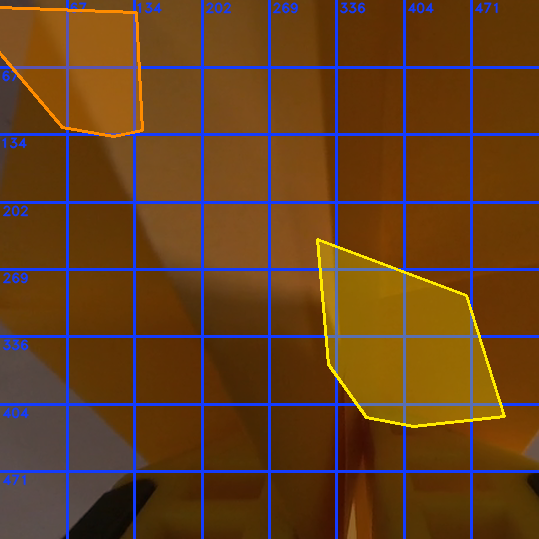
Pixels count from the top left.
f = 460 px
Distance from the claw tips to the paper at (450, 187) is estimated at 5.2 centimetres.
